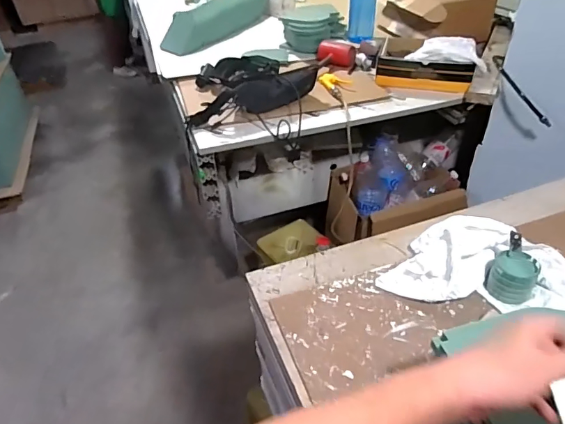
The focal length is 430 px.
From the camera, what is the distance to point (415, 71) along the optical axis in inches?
56.27

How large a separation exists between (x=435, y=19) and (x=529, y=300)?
129.9 cm

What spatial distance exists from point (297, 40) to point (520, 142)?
0.887 metres

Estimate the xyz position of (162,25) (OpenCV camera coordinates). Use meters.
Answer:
(-0.588, -0.915, 2.119)

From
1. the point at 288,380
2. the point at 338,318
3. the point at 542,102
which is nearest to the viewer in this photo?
the point at 288,380

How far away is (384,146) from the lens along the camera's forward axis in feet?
5.543

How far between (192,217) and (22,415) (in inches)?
44.57

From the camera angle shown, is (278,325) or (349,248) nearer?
(278,325)

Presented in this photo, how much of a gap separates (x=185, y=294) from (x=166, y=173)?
46.25 inches

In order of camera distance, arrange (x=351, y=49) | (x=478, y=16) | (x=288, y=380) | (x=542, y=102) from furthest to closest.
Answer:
(x=478, y=16)
(x=351, y=49)
(x=542, y=102)
(x=288, y=380)

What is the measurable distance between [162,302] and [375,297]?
4.262 feet

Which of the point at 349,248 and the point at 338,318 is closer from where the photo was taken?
the point at 338,318

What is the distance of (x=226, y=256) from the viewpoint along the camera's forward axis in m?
2.000

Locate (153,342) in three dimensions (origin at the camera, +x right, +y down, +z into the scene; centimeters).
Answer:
(-51.5, 51.9, 172.5)

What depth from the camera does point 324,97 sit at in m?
1.409

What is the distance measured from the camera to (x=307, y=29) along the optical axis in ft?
5.393

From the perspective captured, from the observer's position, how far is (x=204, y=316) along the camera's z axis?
1.793 meters

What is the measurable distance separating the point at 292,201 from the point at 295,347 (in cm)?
126.5

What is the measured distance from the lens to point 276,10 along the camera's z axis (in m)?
2.130

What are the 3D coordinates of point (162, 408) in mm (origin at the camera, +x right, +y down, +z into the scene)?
(-430, 703, 1548)

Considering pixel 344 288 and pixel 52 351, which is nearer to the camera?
pixel 344 288

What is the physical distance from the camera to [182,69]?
161.4 cm

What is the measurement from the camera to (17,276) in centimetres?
209.6
